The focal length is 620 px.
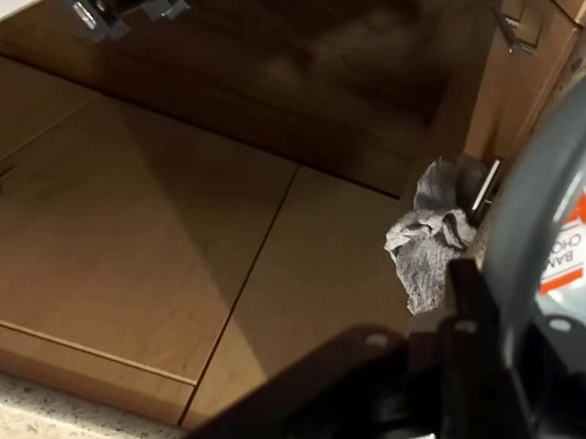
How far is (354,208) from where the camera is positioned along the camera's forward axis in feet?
3.943

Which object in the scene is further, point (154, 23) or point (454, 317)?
point (154, 23)

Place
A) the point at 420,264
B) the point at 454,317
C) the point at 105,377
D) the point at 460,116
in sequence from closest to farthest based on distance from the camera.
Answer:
the point at 454,317, the point at 420,264, the point at 105,377, the point at 460,116

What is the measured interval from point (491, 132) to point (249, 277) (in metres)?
0.420

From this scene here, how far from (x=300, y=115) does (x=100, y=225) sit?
54.9cm

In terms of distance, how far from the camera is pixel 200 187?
1100 mm

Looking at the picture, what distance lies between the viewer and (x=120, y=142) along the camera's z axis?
1157 mm

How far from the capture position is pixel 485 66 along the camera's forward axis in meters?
0.847

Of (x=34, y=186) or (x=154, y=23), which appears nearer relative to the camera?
(x=34, y=186)

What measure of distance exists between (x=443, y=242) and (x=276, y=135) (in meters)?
0.857

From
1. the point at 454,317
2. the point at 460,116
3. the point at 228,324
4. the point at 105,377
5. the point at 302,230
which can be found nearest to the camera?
the point at 454,317

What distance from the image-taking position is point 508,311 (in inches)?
5.00

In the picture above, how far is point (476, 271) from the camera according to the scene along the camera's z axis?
156mm

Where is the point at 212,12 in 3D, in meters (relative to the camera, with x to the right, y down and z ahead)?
(-0.154, -0.407, 1.272)

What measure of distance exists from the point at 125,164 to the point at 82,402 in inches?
21.01

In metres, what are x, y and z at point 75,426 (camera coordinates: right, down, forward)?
(-0.208, 0.202, 0.627)

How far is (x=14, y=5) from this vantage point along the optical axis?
491 mm

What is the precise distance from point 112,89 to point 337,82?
47.8cm

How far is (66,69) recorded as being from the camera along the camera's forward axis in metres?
1.384

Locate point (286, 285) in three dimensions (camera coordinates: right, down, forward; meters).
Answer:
(-0.009, 0.098, 0.930)

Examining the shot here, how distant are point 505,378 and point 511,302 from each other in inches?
1.21

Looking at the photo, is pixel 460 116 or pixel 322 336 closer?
pixel 322 336

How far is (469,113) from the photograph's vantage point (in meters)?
0.839
